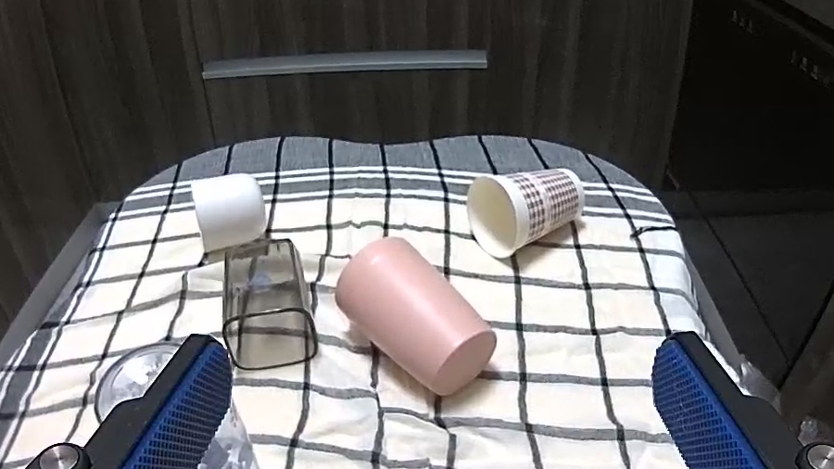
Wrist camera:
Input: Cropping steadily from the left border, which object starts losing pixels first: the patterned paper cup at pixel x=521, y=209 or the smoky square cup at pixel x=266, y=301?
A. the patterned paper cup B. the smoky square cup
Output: B.
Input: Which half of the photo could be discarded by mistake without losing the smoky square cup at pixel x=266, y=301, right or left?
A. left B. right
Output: B.
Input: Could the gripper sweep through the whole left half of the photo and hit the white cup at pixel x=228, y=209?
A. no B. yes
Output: B.
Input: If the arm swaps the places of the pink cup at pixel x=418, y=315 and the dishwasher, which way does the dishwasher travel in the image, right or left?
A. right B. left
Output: B.
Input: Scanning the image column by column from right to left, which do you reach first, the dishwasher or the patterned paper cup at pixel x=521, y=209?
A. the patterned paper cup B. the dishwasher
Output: B.
